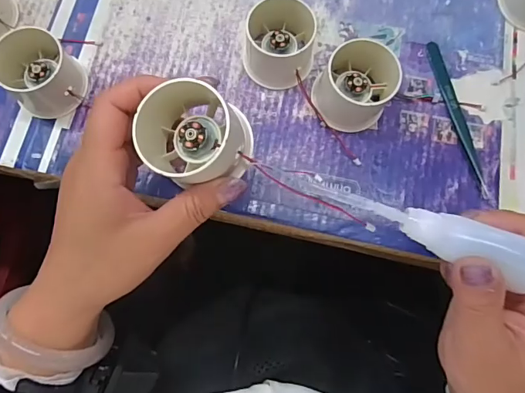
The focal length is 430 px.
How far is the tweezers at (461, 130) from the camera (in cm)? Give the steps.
Edges: (429, 43), (488, 201)
Physical span parallel to the image plane ≈ 13.1 cm
Apparent span = √((488 − 429)² + (201 − 43)²) = 169 px
Depth = focal length × physical span ÷ apparent span = 430 × 13.1 ÷ 169 = 33.3 cm
